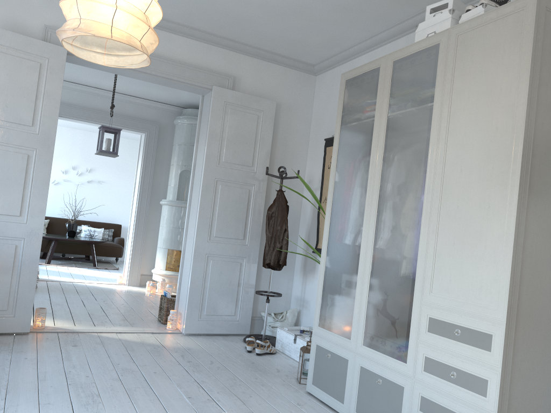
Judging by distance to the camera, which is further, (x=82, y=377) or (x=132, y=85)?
(x=132, y=85)

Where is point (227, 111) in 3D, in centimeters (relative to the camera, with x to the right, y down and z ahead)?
(-45, -100, 455)

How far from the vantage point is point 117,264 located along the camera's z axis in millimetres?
10065

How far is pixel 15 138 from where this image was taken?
371 centimetres

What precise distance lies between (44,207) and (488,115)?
3.32 metres

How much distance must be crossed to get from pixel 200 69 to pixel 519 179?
10.7ft

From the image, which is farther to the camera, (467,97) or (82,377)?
(82,377)

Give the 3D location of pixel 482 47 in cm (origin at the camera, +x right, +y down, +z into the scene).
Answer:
(97, -79, 223)

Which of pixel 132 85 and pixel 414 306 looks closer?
pixel 414 306

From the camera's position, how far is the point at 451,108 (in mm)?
2360

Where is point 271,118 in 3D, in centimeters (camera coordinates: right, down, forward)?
(-4, -96, 476)

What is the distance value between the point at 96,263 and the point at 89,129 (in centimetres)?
315

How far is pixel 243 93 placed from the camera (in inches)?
182

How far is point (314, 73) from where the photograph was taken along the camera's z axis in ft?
16.6

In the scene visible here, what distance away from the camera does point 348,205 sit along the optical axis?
18.5 ft

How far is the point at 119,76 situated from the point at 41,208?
287 cm

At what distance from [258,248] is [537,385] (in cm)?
299

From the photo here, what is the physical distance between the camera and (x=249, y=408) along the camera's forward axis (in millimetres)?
2792

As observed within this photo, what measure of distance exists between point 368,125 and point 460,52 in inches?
133

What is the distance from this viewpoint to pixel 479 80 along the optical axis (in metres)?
2.23

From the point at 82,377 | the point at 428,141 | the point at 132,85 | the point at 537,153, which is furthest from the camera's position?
the point at 132,85

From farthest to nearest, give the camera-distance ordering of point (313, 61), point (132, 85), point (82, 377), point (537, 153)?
point (132, 85) → point (313, 61) → point (82, 377) → point (537, 153)

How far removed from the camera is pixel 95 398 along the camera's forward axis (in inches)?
106
